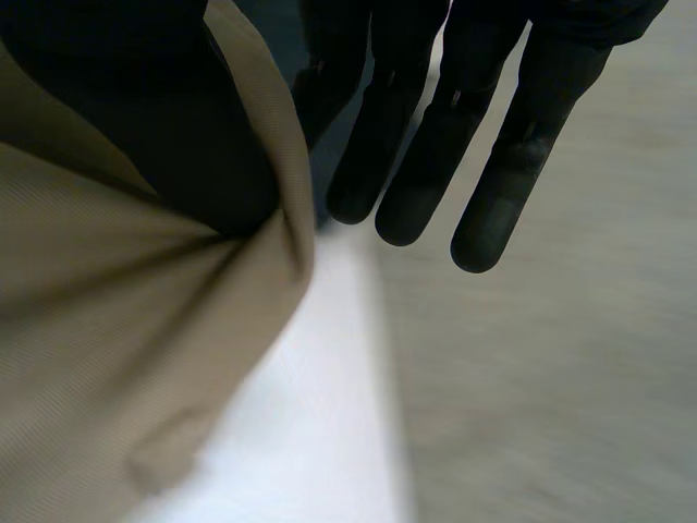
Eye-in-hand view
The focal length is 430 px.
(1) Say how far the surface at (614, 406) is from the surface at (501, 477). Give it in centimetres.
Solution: Just about 13.6 centimeters.
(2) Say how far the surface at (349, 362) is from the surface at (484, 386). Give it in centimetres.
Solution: Just about 16.6 centimeters.
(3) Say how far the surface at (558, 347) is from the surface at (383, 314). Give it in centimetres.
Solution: Just about 22.7 centimeters.
